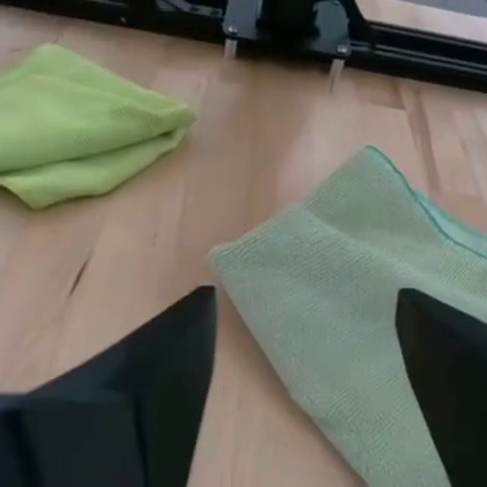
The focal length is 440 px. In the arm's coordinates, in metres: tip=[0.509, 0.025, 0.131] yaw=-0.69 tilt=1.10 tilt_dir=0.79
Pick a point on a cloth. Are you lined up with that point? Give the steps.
Cloth: pixel (52, 130)
Spot straight below the gripper: (239, 466)
Gap right in the picture ≈ -0.134 m
Gap up in the picture ≈ 0.181 m
Picture right, in the arm's axes = (cos(yaw), sin(yaw)) = (cos(-0.69), sin(-0.69)) = (0.771, -0.637)
Picture up, in the arm's axes = (-sin(yaw), cos(yaw)) = (0.637, 0.771)
Move = gap right * picture right + gap up * picture up = -0.134 * (0.771, -0.637) + 0.181 * (0.637, 0.771) = (0.012, 0.225) m
Goal = tip + move = (0.509, 0.025) + (0.012, 0.225) = (0.521, 0.250) m
Length of the move = sqrt(0.012^2 + 0.225^2) = 0.225 m
Lined up (within 0.02 m)? 0.225 >= 0.02, so no
